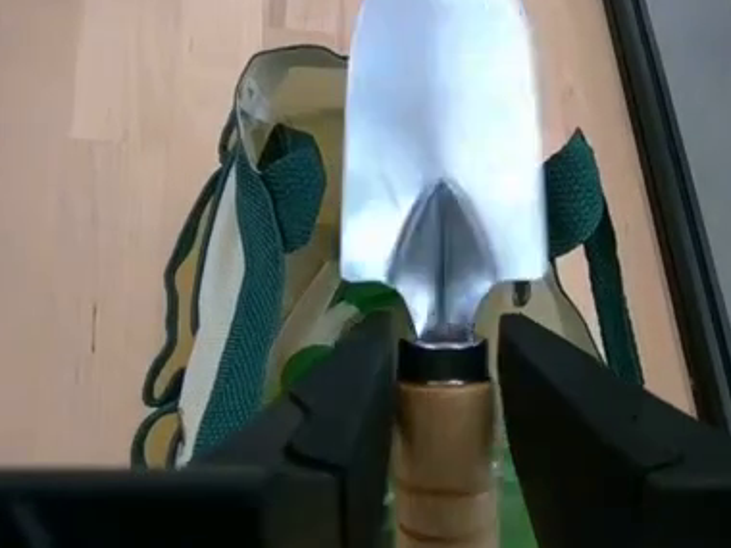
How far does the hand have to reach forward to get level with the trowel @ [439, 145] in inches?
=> 0.3
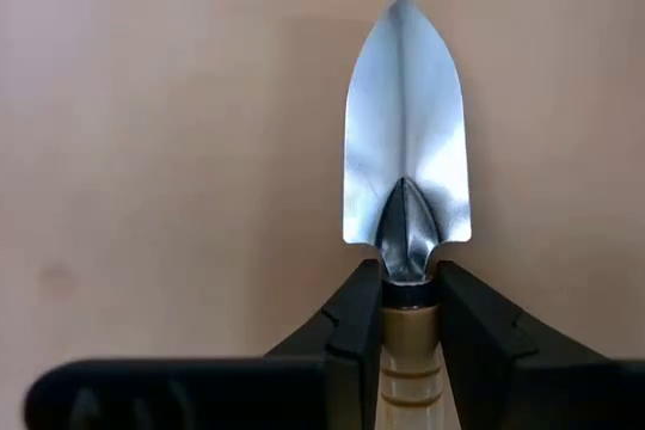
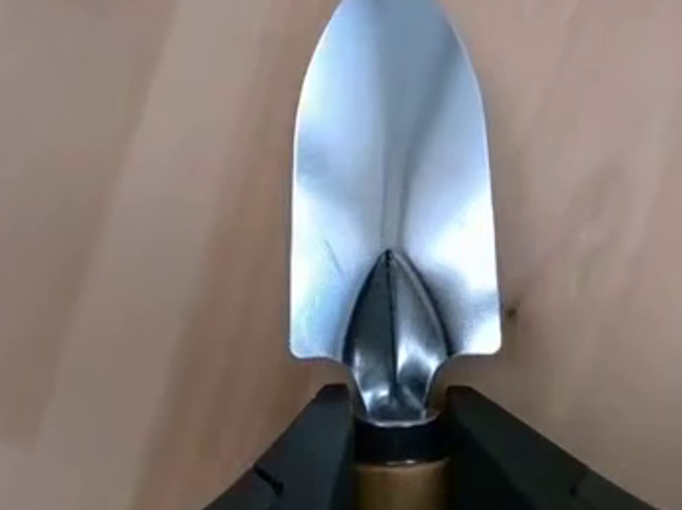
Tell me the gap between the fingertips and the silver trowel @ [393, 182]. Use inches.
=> 1.6
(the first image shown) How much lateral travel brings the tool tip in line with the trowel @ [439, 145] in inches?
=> 0.1 left
